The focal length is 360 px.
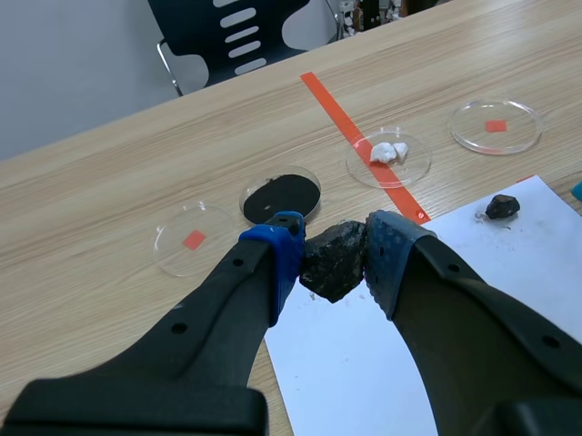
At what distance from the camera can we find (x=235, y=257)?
0.108m

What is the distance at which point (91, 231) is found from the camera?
1.350 ft

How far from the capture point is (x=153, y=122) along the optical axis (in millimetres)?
531

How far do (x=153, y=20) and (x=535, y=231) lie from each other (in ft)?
3.450

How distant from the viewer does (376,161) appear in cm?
39.2

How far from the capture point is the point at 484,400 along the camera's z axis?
8.2 centimetres

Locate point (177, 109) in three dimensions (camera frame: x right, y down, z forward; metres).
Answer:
(-0.177, -0.176, 0.540)

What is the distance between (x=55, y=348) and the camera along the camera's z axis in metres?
0.325

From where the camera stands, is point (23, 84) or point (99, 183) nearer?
point (99, 183)

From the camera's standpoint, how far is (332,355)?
0.277 m

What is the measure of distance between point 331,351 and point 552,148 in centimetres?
30.9

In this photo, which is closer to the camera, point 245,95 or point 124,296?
point 124,296

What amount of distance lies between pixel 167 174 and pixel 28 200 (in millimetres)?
195

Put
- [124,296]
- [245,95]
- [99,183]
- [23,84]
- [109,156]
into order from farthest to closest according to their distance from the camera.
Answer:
1. [23,84]
2. [245,95]
3. [109,156]
4. [99,183]
5. [124,296]

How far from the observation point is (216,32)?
1.027 metres

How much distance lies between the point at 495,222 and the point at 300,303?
7.51 inches

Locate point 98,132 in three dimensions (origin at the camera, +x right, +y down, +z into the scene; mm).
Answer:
(-298, -142, 540)

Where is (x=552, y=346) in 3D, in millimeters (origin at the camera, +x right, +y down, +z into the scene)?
(53, 25, 73)

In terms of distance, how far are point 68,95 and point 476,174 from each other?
3.376ft

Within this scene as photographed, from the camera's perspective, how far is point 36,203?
0.461 m

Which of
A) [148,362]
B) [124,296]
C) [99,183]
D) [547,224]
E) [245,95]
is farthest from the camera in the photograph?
[245,95]

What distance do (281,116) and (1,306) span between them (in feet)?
1.264

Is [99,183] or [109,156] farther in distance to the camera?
[109,156]
